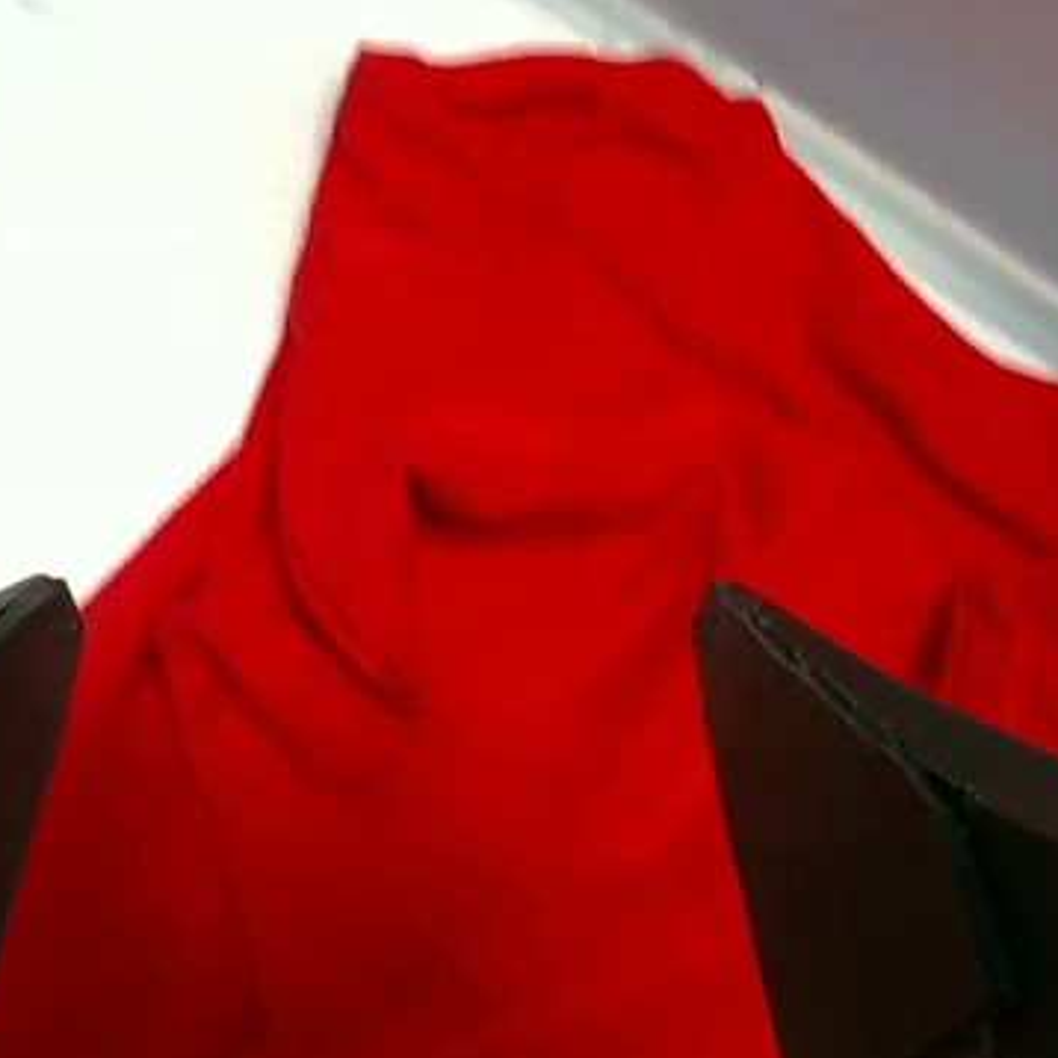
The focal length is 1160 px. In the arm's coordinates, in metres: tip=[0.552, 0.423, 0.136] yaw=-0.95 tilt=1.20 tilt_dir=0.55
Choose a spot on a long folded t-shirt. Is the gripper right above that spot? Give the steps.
Long folded t-shirt: pixel (583, 731)
Where the gripper would land: (321, 701)
Offset right in the picture ≈ 0.058 m
Offset up in the picture ≈ -0.005 m
Picture right, in the arm's axes = (cos(yaw), sin(yaw)) = (cos(-0.95), sin(-0.95)) = (0.582, -0.813)
Picture up, in the arm's axes = (-sin(yaw), cos(yaw)) = (0.813, 0.582)
Move = offset right · picture right + offset up · picture up = 0.058 · (0.582, -0.813) + (-0.005) · (0.813, 0.582) = (0.030, -0.050) m
Target = tip + move = (0.552, 0.423) + (0.030, -0.050) = (0.582, 0.373) m
Length of the move = √(0.030² + (-0.050)²) = 0.058 m
Lined up (within 0.02 m)? 0.058 ≥ 0.02, so no
